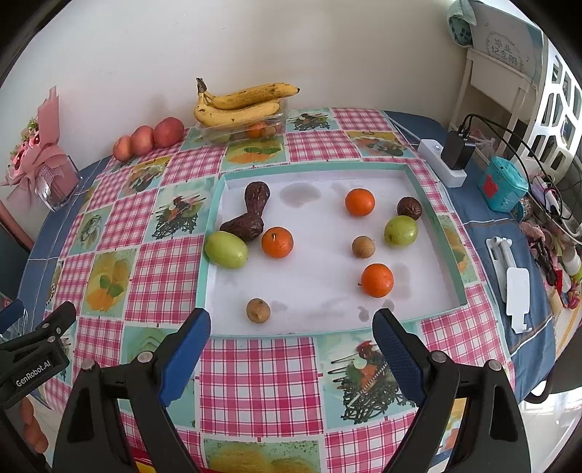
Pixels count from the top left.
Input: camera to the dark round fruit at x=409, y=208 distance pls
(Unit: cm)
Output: Somewhere near 25.6 cm.
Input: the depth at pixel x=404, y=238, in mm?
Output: Around 233 mm.
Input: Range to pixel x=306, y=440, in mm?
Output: Close to 154 mm.
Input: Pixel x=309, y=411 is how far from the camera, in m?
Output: 0.173 m from the camera.
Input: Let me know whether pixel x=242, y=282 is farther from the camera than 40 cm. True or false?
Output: False.
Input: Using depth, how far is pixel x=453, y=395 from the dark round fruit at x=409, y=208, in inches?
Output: About 10.1 in apart.
